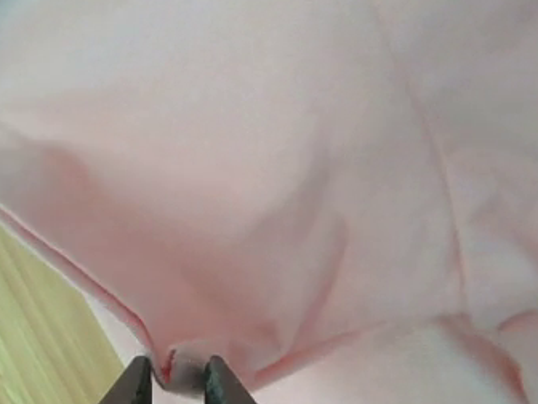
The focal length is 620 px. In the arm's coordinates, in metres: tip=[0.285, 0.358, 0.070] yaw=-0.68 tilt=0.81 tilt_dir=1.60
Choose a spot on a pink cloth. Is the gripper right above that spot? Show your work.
Pink cloth: pixel (370, 156)
Going straight down, the gripper lands at: (259, 327)
Gap right in the picture ~ 0.029 m
Gap up in the picture ~ 0.050 m
Picture right, in the arm's axes = (cos(yaw), sin(yaw)) = (cos(-0.68), sin(-0.68)) = (0.778, -0.629)
Picture up, in the arm's axes = (-sin(yaw), cos(yaw)) = (0.629, 0.778)
Move = gap right * picture right + gap up * picture up = 0.029 * (0.778, -0.629) + 0.050 * (0.629, 0.778) = (0.054, 0.021) m
Goal = tip + move = (0.285, 0.358) + (0.054, 0.021) = (0.339, 0.379) m
Length of the move = sqrt(0.054**2 + 0.021**2) = 0.058 m
Lined up (within 0.02 m)? 0.058 >= 0.02, so no
